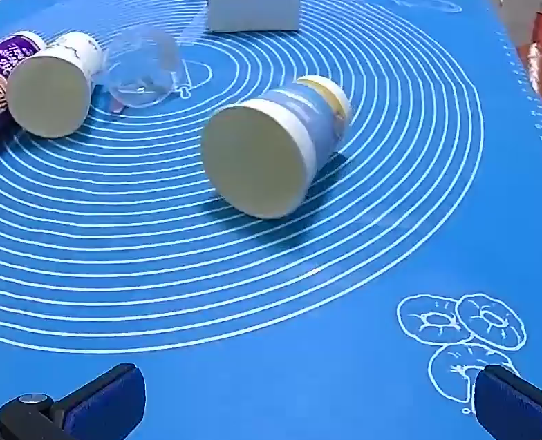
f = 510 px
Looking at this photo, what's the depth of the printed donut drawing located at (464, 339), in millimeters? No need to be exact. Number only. 239
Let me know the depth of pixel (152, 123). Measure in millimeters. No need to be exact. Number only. 374
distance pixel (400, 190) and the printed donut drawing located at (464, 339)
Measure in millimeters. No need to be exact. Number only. 113
